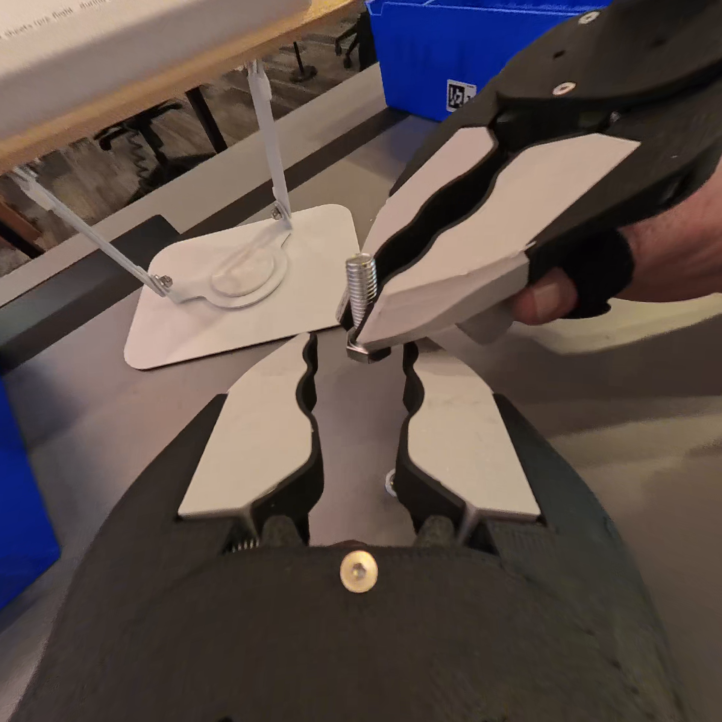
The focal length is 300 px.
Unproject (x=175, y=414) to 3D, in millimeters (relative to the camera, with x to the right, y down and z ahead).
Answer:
(-144, 42, 235)

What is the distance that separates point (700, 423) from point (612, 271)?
151mm

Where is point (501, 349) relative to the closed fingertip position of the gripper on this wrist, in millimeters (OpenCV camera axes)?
(100, 3, 74)

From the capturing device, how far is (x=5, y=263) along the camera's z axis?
71.57 inches

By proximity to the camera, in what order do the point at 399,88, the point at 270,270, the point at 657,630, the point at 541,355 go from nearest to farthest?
the point at 657,630 < the point at 541,355 < the point at 270,270 < the point at 399,88

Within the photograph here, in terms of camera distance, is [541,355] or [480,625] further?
[541,355]

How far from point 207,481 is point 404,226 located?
0.098m

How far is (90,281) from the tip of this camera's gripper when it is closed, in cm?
37.5

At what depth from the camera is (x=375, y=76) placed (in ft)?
1.630

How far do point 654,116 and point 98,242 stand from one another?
28.5cm

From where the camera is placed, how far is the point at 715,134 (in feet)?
0.233

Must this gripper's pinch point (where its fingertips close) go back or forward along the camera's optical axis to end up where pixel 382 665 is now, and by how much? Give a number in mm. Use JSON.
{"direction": "back", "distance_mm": 102}

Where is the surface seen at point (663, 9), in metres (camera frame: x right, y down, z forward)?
(0.092, -0.108, 0.093)

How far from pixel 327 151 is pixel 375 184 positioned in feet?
0.371

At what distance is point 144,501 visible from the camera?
63mm

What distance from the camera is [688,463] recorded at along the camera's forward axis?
16.4 centimetres

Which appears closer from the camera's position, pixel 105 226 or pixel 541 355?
pixel 541 355

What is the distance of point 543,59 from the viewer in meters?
0.110

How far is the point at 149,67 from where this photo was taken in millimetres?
141

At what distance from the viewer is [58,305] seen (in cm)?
33.0

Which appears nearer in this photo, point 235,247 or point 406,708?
point 406,708

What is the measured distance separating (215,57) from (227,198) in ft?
0.826

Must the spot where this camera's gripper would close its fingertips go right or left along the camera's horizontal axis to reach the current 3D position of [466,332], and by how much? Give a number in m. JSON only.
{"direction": "right", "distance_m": 0.040}

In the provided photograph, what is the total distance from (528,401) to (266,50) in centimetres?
25.5

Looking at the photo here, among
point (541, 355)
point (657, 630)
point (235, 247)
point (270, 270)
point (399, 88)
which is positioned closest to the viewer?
point (657, 630)

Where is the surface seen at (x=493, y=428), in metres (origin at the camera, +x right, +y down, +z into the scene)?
(0.035, 0.018, 0.080)

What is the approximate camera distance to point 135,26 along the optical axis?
126 mm
